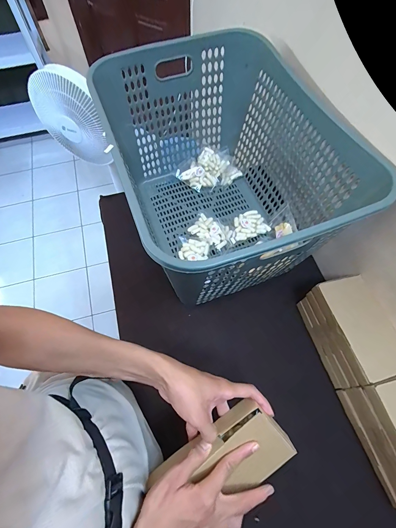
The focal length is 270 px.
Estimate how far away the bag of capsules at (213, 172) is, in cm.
84.7
